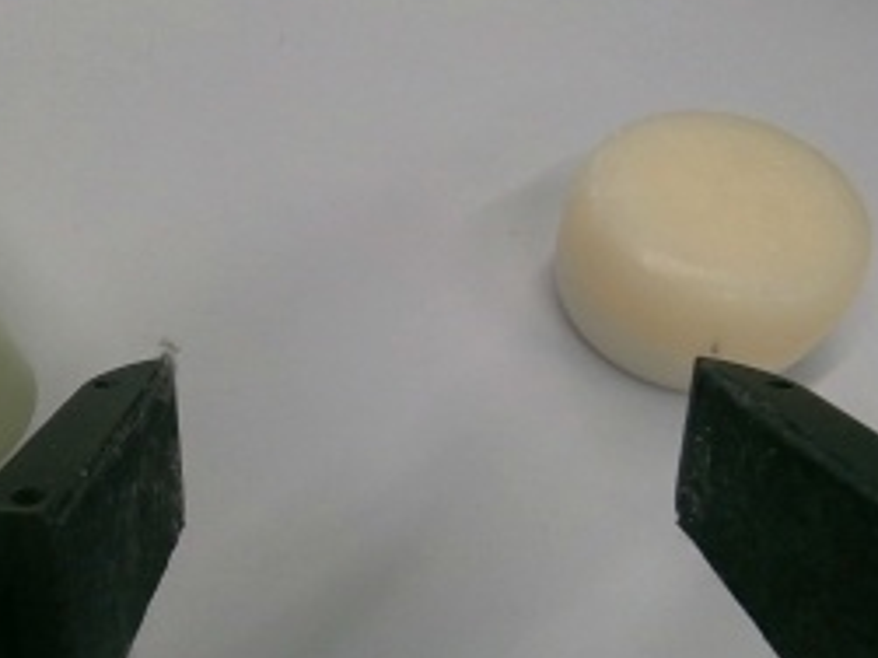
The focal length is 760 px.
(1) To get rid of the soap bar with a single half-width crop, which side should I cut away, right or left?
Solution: right
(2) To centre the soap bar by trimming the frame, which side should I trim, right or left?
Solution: left
